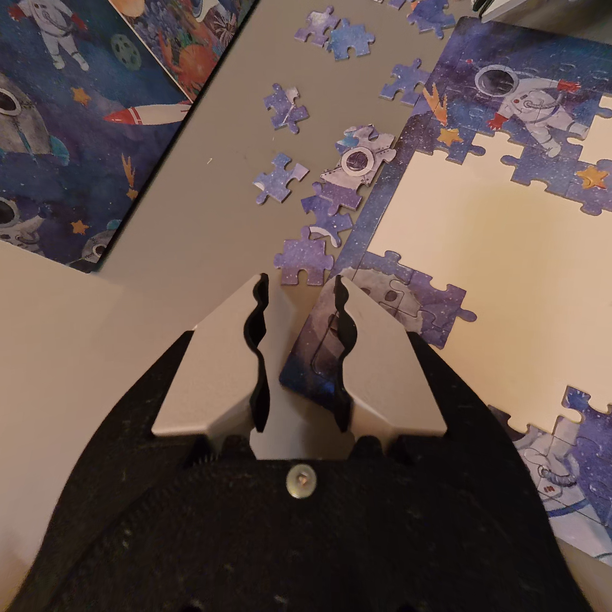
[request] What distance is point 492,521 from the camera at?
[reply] About 1.8 inches from the camera.
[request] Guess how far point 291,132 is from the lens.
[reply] The camera is 7.5 inches from point 291,132.
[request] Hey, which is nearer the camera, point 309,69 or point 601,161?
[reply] Point 601,161 is in front.
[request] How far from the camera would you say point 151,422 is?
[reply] Looks like 2.5 inches.
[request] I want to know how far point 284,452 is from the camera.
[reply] I'd estimate 5.6 inches.
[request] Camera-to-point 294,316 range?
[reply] It's about 6.3 inches away.
